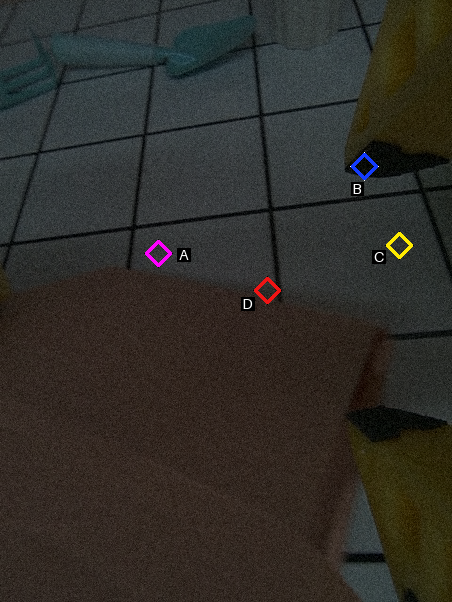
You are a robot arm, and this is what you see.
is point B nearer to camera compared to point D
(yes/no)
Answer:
Yes
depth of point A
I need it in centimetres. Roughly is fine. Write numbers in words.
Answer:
Twenty-six centimetres
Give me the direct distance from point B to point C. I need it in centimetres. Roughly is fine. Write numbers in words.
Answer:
Sixteen centimetres
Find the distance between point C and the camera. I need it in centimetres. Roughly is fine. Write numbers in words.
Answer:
Twenty-three centimetres
